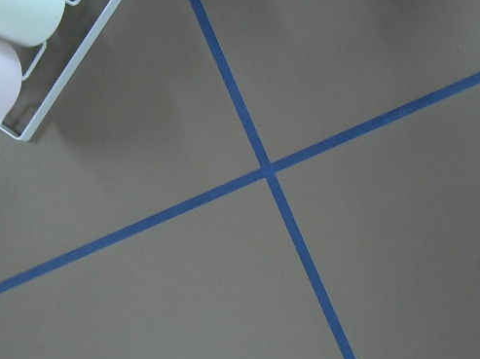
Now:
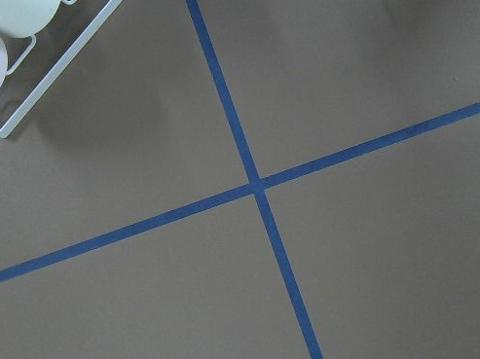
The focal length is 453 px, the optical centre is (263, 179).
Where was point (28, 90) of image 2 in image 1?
[44, 93]
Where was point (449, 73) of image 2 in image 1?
[452, 43]
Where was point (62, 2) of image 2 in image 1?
[67, 3]
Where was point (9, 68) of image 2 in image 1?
[24, 73]
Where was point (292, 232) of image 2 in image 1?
[305, 211]
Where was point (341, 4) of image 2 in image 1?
out of view
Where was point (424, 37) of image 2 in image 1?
[426, 8]
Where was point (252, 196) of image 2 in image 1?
[264, 180]
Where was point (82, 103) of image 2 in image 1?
[95, 101]
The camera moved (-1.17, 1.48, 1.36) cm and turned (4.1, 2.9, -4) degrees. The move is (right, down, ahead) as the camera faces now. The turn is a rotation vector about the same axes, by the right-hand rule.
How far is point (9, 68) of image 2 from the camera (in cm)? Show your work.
Match in image 1: (24, 73)
Lens distortion: small
With the camera's turn undone = (24, 73) rotated by (-4.1, -2.9, 4) degrees = (5, 87)
Shift in y = 87 - 68 = 19 px
Pixels from centre = 87 - 179 = -92 px
Depth = (focal length * move down - pixels from centre * move ahead) / shift = (453 * 1.48 - (-92) * 1.36) / 19 = (670.44 - (-125.12)) / 19 = 795.56 / 19 = 41.9 cm
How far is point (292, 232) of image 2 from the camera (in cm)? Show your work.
Match in image 1: (305, 211)
Lens distortion: small
With the camera's turn undone = (305, 211) rotated by (-4.1, -2.9, 4) degrees = (279, 246)
Shift in y = 246 - 232 = 14 px
Pixels from centre = 246 - 179 = 67 px
Depth = (focal length * move down - pixels from centre * move ahead) / shift = (453 * 1.48 - 67 * 1.36) / 14 = (670.44 - 91.12) / 14 = 579.32 / 14 = 41.4 cm
